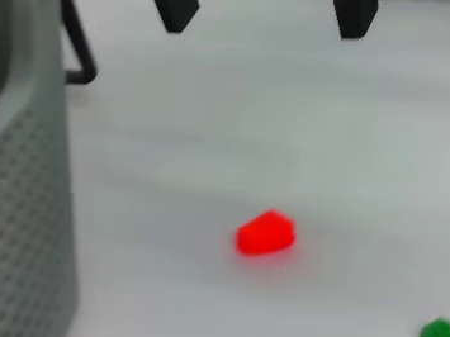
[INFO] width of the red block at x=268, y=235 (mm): 22
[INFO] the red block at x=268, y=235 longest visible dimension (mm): 37
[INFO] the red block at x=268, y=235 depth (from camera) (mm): 455
